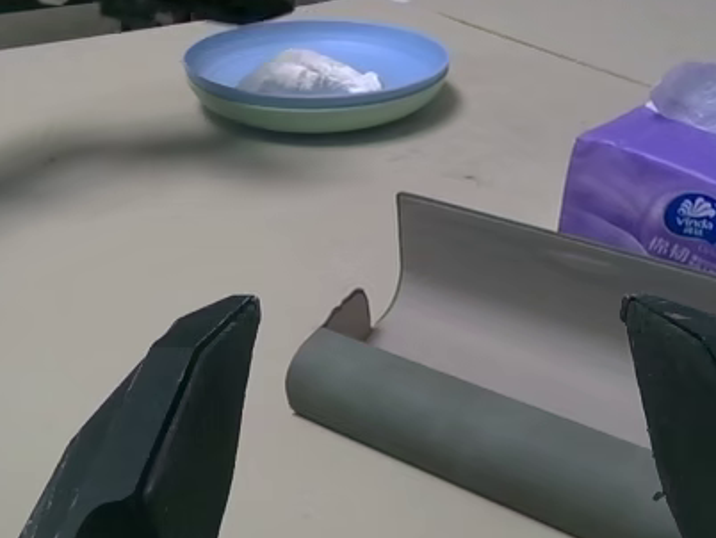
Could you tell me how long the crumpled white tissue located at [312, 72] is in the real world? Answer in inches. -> Around 3.1 inches.
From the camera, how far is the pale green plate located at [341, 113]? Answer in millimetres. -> Around 438 millimetres.
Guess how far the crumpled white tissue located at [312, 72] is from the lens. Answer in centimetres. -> Around 44.7 centimetres.
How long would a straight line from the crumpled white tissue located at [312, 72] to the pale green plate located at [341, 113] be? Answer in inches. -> Around 1.4 inches.
